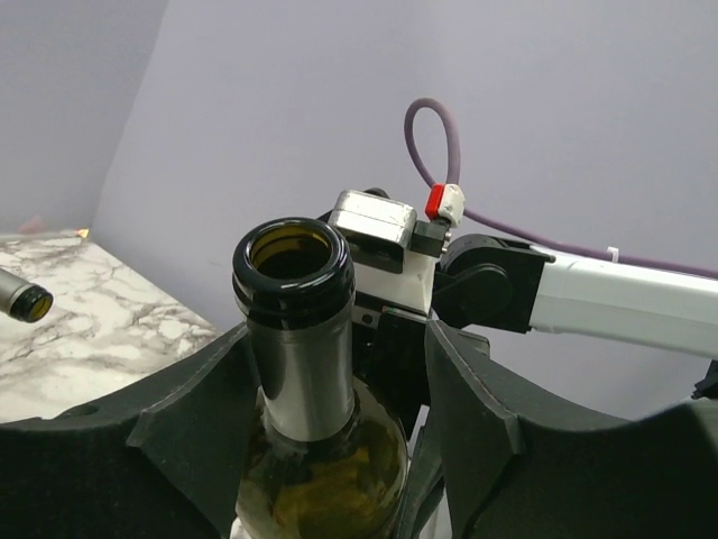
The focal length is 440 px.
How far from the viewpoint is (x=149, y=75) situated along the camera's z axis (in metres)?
0.739

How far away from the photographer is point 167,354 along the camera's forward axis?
1.992 feet

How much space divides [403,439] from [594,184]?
1.735 feet

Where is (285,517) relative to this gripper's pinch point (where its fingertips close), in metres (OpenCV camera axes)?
(-0.020, 0.064, 0.001)

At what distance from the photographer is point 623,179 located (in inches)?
22.34

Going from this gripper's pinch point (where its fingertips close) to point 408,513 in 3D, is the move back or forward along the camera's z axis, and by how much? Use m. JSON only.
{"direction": "forward", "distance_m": 0.055}

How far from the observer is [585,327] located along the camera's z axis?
1.007 ft

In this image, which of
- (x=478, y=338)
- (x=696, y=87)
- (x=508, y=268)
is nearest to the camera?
(x=478, y=338)

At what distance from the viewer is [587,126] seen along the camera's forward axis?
569 millimetres

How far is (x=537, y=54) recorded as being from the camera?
1.878 ft

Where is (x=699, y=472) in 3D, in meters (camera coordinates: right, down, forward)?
(0.025, 0.015, 0.033)

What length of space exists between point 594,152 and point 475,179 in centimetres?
15.5

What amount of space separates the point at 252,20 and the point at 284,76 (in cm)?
10.0

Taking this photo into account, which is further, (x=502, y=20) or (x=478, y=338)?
(x=502, y=20)

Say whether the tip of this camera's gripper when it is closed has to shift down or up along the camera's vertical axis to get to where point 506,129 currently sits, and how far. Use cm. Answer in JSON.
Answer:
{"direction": "up", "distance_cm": 21.7}

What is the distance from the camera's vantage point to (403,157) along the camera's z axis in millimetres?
649

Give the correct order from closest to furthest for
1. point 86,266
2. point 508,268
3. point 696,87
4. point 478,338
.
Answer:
point 478,338 → point 508,268 → point 696,87 → point 86,266

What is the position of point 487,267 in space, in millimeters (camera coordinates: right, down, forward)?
(82, -5, 289)

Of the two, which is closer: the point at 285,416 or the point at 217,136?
the point at 285,416

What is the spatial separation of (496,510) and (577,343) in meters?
0.626

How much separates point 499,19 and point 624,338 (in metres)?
0.468

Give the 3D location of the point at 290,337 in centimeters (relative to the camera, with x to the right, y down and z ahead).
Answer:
(-1.7, 1.5, 10.4)

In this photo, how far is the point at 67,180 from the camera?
72.7 centimetres

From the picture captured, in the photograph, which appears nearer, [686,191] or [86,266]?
[686,191]

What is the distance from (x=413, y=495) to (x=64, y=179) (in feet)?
2.544

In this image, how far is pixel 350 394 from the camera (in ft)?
0.466

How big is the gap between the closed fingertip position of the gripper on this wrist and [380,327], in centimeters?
9.1
